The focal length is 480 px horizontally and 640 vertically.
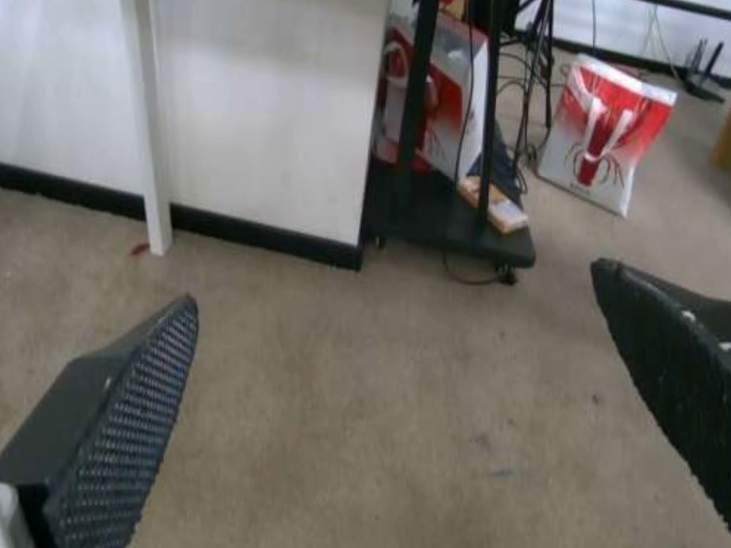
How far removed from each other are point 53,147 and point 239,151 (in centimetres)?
43.0

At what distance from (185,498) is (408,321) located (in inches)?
19.98

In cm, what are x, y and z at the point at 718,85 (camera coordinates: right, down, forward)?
(205.0, -82.1, 275.5)

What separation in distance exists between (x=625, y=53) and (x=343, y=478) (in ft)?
9.252

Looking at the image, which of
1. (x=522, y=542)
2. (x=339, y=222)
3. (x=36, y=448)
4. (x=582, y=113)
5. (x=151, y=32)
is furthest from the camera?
(x=582, y=113)

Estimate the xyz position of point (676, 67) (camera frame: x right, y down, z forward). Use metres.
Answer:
(1.819, -0.906, 2.768)

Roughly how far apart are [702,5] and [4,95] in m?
3.043

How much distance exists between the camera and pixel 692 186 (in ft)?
5.814

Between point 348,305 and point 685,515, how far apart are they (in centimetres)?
65.2

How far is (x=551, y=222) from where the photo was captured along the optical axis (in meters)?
1.398

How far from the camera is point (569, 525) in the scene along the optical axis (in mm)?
759

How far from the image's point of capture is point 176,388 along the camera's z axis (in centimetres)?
11.0

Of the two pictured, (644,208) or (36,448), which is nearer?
(36,448)

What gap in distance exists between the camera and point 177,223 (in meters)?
1.072

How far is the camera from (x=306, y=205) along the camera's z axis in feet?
3.399

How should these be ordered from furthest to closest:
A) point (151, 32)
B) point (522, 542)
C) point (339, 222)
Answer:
point (339, 222)
point (151, 32)
point (522, 542)

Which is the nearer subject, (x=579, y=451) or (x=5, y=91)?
(x=579, y=451)

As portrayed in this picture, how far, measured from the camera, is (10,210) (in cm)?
103.1

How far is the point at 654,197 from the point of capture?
164.8cm

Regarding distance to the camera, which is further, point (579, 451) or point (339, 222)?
point (339, 222)

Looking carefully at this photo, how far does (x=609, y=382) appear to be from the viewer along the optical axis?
99.7cm

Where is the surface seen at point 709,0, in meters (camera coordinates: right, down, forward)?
(1.903, -1.135, 2.611)

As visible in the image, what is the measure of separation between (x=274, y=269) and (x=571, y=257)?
31.11 inches
